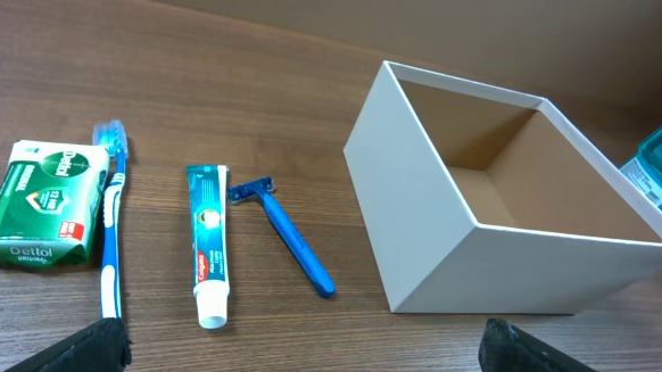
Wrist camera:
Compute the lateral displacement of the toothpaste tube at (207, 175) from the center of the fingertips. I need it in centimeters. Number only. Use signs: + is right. -7.7
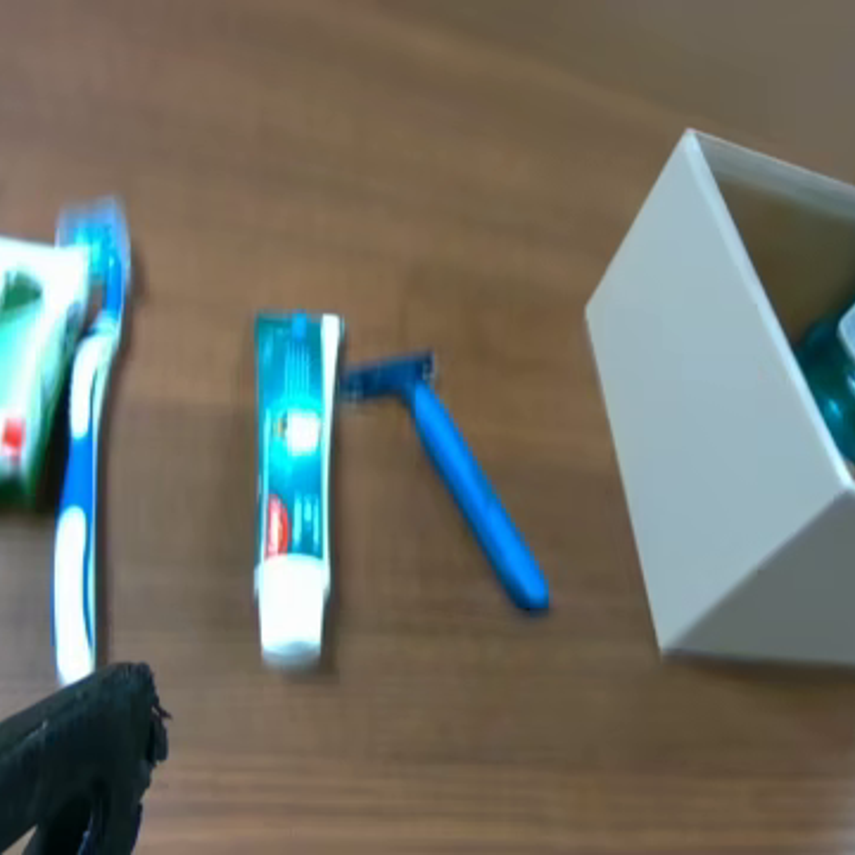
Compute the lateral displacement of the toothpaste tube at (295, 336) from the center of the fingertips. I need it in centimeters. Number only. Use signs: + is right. -8.9
